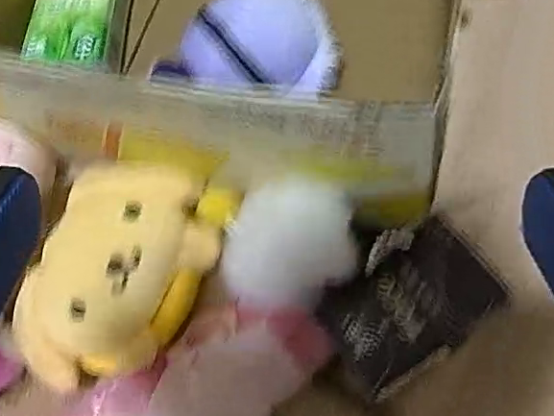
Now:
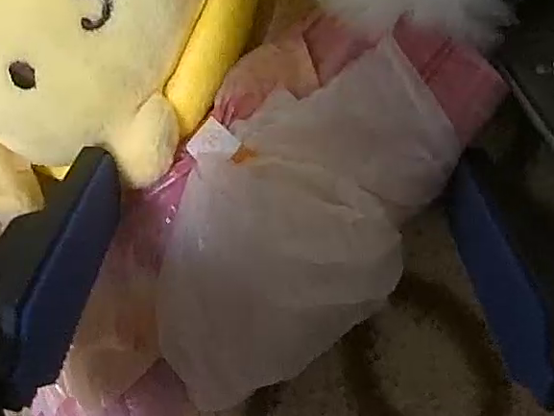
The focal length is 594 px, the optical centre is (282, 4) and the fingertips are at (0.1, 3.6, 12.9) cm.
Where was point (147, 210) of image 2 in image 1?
[138, 384]
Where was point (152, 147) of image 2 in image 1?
[143, 352]
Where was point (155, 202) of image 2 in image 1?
[143, 380]
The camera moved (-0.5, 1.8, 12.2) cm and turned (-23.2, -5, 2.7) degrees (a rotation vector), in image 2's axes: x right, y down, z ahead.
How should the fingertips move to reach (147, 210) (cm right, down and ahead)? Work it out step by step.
In image 1: (138, 384)
Lens distortion: too large to triangulate
Depth: about 11.1 cm
Right of the camera: about -2.7 cm
Down from the camera: about 4.1 cm
Offset = (right, down, depth) - fingertips = (-2.7, 4.1, 11.1) - (0.1, 3.6, 12.9) = (-2.8, 0.5, -1.8) cm
Would closing now pinch that exact spot? maybe
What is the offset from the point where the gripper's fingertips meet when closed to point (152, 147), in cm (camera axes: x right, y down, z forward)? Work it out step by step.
In image 1: (143, 352)
Lens distortion: too large to triangulate
Depth: about 11.0 cm
Right of the camera: about -2.5 cm
Down from the camera: about 2.8 cm
Offset = (right, down, depth) - fingertips = (-2.5, 2.8, 11.0) - (0.1, 3.6, 12.9) = (-2.6, -0.8, -1.9) cm
Would closing now pinch that exact spot? maybe
